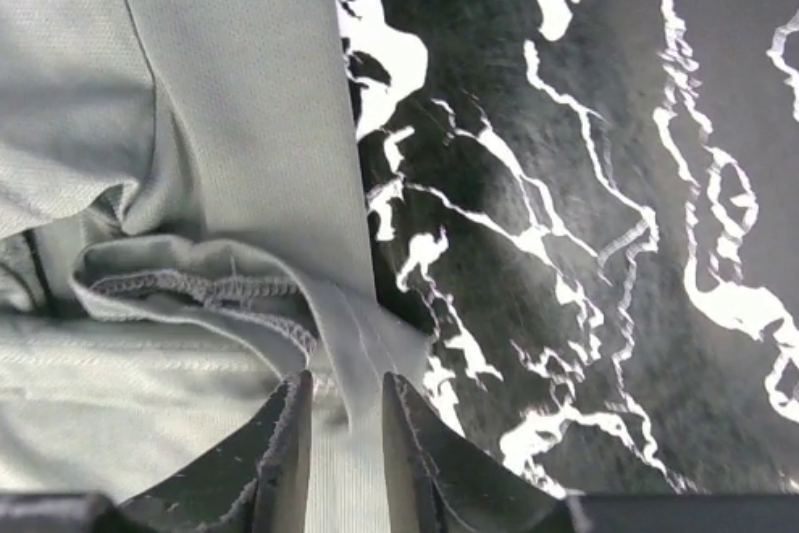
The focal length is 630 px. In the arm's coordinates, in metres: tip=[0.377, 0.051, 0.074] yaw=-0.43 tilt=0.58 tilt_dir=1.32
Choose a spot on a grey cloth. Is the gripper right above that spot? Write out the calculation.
Grey cloth: at (107, 97)
Spot straight below the gripper: (364, 325)
Error right in the picture ≈ -0.081 m
Error up in the picture ≈ 0.068 m
Picture right, in the arm's axes = (cos(yaw), sin(yaw)) = (cos(-0.43), sin(-0.43)) = (0.909, -0.417)
Picture up, in the arm's axes = (-sin(yaw), cos(yaw)) = (0.417, 0.909)
Move = error right * picture right + error up * picture up = -0.081 * (0.909, -0.417) + 0.068 * (0.417, 0.909) = (-0.045, 0.096) m
Goal = tip + move = (0.377, 0.051) + (-0.045, 0.096) = (0.332, 0.147) m
Distance to move = sqrt((-0.045)^2 + 0.096^2) = 0.106 m
Lined up (within 0.02 m)? 0.106 >= 0.02, so no
